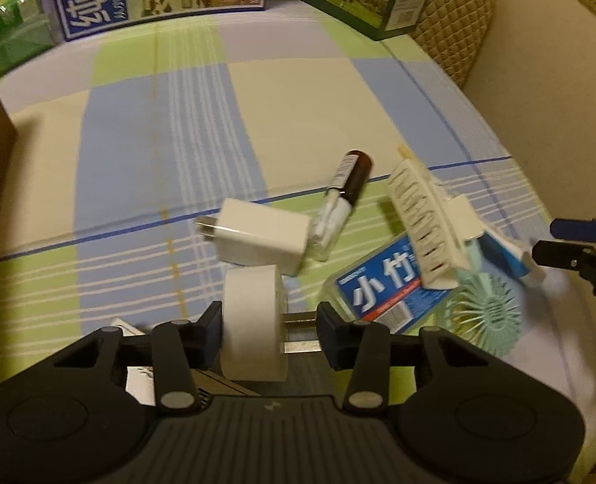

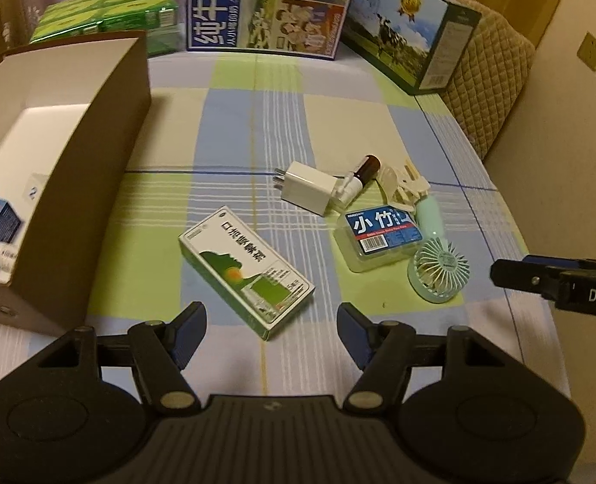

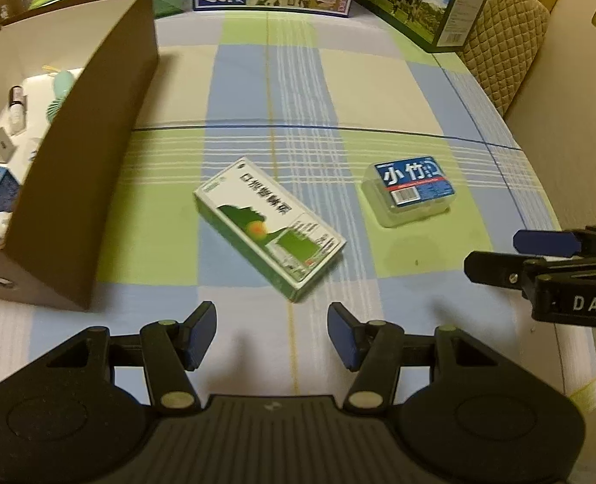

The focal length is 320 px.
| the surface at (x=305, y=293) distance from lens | 24.8 cm |
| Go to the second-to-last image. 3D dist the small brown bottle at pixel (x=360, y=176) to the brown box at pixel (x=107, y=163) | 27.4 cm |
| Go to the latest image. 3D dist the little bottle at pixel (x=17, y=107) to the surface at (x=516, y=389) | 50.0 cm |
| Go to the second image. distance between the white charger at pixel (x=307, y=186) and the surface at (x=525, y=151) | 88.4 cm |
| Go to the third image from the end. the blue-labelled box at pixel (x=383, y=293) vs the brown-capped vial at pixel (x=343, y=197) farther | the brown-capped vial |
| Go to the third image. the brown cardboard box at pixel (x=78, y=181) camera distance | 18.8 cm |
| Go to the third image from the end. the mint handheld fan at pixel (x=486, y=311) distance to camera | 18.3 cm |
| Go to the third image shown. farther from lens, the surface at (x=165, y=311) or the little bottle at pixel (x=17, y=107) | the little bottle at pixel (x=17, y=107) |
